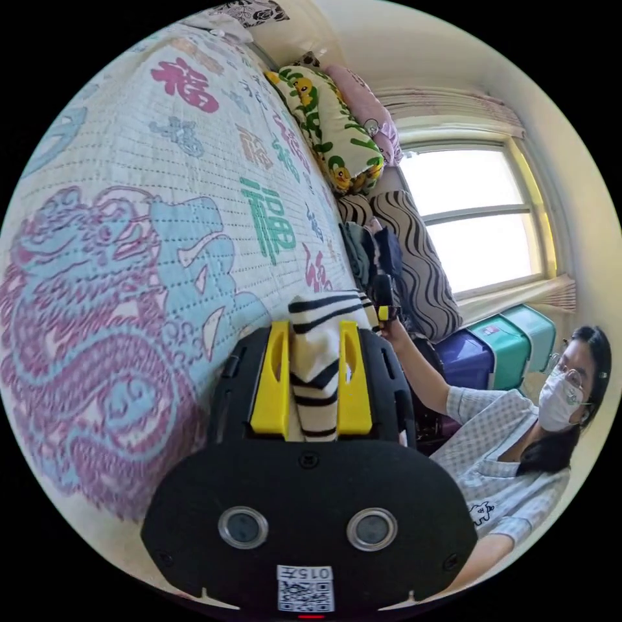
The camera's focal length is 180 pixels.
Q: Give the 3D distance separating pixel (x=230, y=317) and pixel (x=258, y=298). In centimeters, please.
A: Roughly 3.5 centimeters.
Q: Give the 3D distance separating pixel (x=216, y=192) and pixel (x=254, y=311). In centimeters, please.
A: Roughly 10.3 centimeters.
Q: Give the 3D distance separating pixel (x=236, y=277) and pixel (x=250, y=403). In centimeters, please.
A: Roughly 8.9 centimeters.
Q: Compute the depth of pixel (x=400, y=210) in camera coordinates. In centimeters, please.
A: About 90.0 centimeters from the camera.
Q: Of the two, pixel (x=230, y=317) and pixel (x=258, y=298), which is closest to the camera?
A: The closer one is pixel (x=230, y=317).
